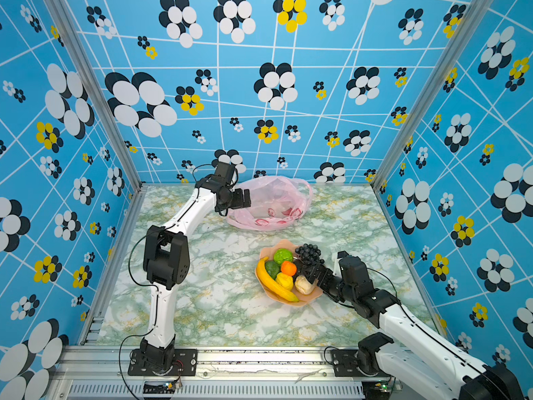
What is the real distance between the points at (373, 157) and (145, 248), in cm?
104.6
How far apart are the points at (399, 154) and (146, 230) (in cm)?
114.2
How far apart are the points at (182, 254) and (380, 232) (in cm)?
87.2
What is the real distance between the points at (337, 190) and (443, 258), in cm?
49.1
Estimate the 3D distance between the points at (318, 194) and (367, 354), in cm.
69.7
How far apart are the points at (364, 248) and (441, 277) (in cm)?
25.5
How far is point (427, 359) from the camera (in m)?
0.489
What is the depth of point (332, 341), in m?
0.794
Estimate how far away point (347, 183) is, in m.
1.273
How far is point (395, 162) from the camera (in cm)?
112.0
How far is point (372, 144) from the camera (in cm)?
109.1
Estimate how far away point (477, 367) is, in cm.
43.0
